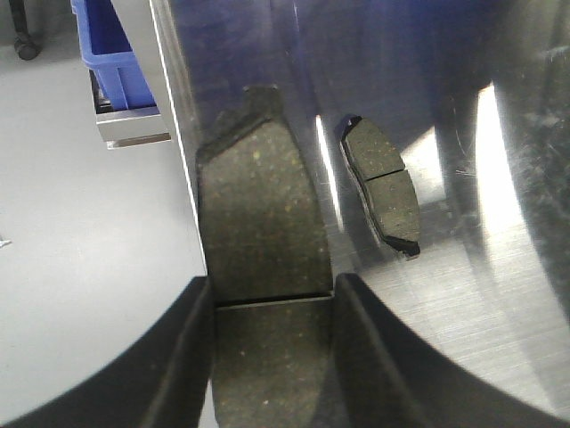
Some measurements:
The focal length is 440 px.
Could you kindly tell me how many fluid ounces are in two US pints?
Two US pints equal 32 US fluid ounces.

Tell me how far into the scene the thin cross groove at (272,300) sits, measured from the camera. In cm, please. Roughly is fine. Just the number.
13

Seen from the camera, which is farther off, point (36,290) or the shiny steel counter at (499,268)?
point (36,290)

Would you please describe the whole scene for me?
A long, flat, dark olive piece with a line across it is in front of the camera, near two dark gripper fingers. Behind it is a shiny metal surface, with a smaller similar shape visible on it that may be a reflection. A plain grey area lies to the left, with part of a blue container near the top.

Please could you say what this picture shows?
It shows a dark olive, elongated piece between gripper fingers in front of a shiny metal surface.

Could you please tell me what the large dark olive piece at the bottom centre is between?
Two dark gripper fingers

